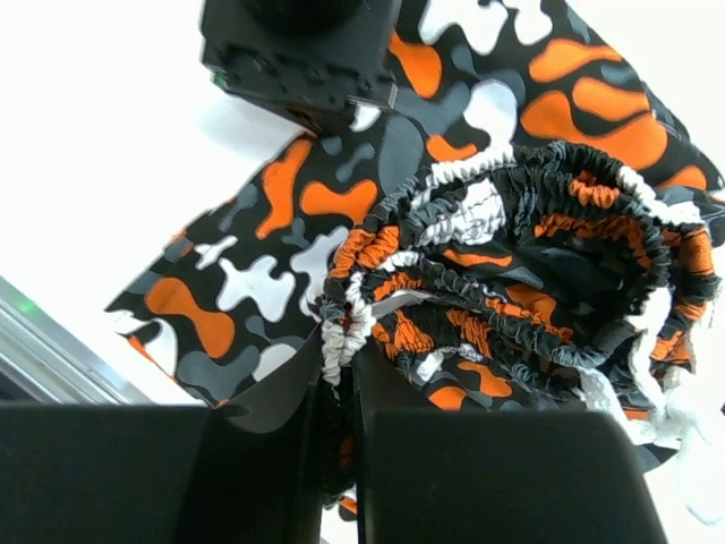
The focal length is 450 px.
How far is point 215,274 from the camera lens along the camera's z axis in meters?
0.271

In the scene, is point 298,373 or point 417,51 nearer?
point 298,373

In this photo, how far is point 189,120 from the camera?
0.878 ft

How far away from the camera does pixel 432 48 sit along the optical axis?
0.249 m

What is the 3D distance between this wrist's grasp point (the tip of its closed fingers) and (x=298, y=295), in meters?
0.125

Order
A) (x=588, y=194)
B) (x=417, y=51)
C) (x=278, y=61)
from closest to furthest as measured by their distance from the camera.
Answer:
1. (x=588, y=194)
2. (x=278, y=61)
3. (x=417, y=51)

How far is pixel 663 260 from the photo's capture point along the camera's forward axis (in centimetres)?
12.7

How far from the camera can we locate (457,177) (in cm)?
13.3

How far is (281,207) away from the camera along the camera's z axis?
10.42 inches

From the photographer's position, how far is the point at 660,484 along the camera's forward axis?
11.10 inches

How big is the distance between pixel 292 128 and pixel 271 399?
22.0 centimetres

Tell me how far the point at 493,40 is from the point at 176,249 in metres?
0.220

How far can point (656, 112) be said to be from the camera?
24.0cm

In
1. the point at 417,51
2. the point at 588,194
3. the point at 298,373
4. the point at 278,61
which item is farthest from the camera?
the point at 417,51

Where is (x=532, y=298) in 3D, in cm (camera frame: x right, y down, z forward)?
(5.7, 0.7, 14.9)

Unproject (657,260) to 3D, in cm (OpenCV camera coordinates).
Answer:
(8.6, -0.5, 12.8)

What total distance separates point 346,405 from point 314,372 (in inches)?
0.80

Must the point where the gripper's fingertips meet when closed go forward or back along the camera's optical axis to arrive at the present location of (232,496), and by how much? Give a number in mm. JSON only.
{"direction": "back", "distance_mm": 104}

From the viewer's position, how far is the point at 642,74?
26.6cm

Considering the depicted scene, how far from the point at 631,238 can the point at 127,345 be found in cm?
28.7

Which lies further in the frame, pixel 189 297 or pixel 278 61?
pixel 189 297

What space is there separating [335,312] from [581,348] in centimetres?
7.5

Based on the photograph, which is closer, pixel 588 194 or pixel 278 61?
pixel 588 194

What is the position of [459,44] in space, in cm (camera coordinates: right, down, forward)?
(5.4, -13.0, 24.5)

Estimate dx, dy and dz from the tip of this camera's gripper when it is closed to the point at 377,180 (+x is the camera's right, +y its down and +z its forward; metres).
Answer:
(0.015, -0.072, 0.104)

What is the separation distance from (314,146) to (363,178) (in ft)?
0.114

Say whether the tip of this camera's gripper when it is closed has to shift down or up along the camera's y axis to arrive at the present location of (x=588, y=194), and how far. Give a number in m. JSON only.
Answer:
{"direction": "up", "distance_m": 0.043}
